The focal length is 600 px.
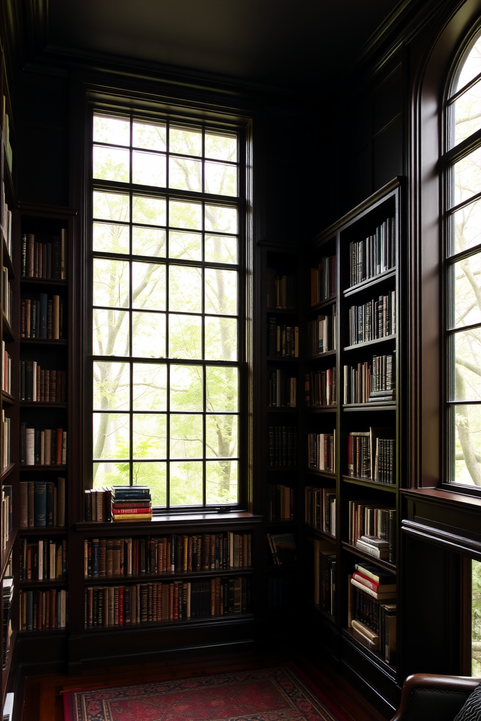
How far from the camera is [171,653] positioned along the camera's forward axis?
3926 mm

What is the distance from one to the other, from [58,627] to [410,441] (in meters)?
2.51

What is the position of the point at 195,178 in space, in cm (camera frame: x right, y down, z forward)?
(-33, -135, 447)

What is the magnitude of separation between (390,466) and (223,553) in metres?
1.52

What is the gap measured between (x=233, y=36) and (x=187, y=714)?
4030 millimetres

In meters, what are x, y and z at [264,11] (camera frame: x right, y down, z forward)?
(0.14, -2.06, 3.59)

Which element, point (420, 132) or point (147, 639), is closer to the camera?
point (420, 132)

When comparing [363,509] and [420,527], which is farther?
[363,509]

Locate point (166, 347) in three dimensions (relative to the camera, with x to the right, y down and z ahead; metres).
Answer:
(-0.52, -0.09, 4.27)

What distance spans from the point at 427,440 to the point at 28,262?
2.66 m

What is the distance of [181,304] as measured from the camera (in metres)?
4.35

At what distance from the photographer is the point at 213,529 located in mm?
4086

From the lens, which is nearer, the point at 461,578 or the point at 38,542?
the point at 461,578

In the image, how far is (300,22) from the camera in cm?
367

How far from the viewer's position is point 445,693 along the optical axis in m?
2.32

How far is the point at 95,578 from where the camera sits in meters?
3.86

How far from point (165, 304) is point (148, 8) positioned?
183cm

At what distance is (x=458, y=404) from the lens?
120 inches

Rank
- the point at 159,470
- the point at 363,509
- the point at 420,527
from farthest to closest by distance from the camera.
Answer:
the point at 159,470
the point at 363,509
the point at 420,527

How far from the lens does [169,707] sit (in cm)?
332

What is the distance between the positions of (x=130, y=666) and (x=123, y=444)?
1431mm

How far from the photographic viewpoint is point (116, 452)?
4.12m

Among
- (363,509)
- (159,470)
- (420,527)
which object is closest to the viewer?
(420,527)
